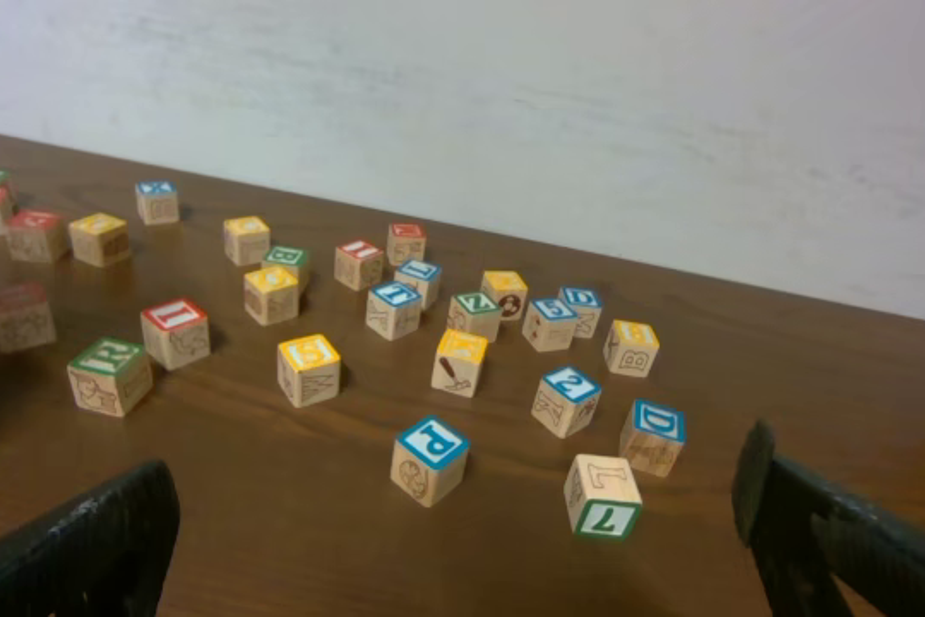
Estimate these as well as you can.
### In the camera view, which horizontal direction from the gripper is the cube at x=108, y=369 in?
left

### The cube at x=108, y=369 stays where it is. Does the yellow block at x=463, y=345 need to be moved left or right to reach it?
left

